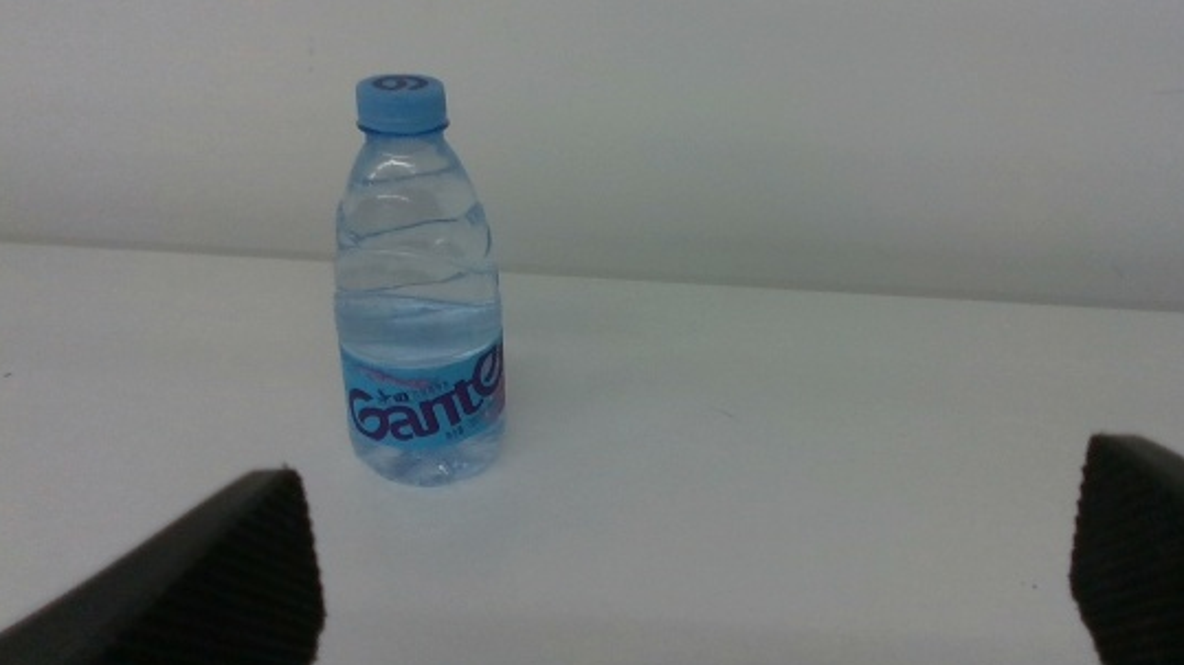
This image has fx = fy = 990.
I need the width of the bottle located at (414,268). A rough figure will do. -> 6 centimetres.
